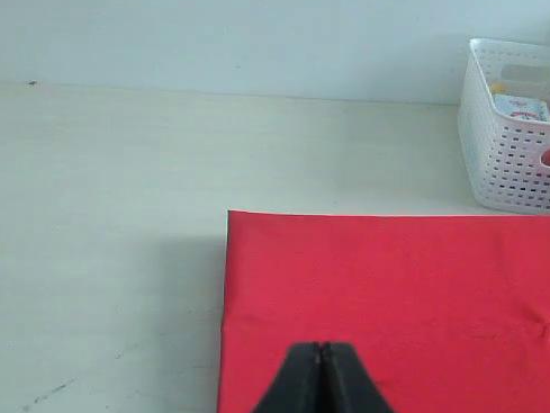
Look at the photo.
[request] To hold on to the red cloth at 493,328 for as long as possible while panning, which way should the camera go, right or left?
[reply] right
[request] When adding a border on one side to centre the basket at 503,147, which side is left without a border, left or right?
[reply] left
